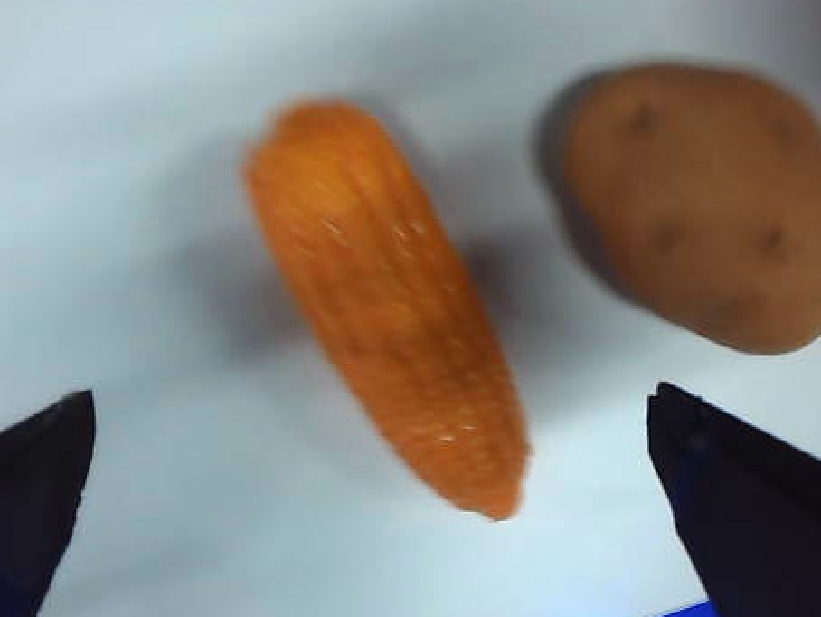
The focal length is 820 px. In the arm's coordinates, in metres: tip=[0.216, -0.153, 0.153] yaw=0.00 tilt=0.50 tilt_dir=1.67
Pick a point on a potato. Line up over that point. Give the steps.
Potato: pixel (709, 203)
Spot straight below the gripper: (394, 396)
Gap right in the picture ~ 0.080 m
Gap up in the picture ~ 0.048 m
Picture right, in the arm's axes = (cos(yaw), sin(yaw)) = (cos(0.00), sin(0.00)) = (1.000, 0.000)
Picture up, in the arm's axes = (-sin(yaw), cos(yaw)) = (0.000, 1.000)
Move = gap right * picture right + gap up * picture up = 0.080 * (1.000, 0.000) + 0.048 * (0.000, 1.000) = (0.080, 0.048) m
New position = tip + move = (0.216, -0.153) + (0.080, 0.048) = (0.296, -0.105) m
Length of the move = sqrt(0.080**2 + 0.048**2) = 0.093 m
Lined up already (within 0.02 m)? 0.093 >= 0.02, so no
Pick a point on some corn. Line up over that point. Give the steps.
Corn: pixel (389, 308)
Spot straight below the gripper: (394, 396)
Gap right in the picture ~ -0.001 m
Gap up in the picture ~ 0.023 m
Picture right, in the arm's axes = (cos(yaw), sin(yaw)) = (cos(0.00), sin(0.00)) = (1.000, 0.000)
Picture up, in the arm's axes = (-sin(yaw), cos(yaw)) = (0.000, 1.000)
Move = gap right * picture right + gap up * picture up = -0.001 * (1.000, 0.000) + 0.023 * (0.000, 1.000) = (-0.001, 0.023) m
New position = tip + move = (0.216, -0.153) + (-0.001, 0.023) = (0.215, -0.130) m
Length of the move = sqrt((-0.001)**2 + 0.023**2) = 0.023 m
Lined up already (within 0.02 m)? 0.023 >= 0.02, so no
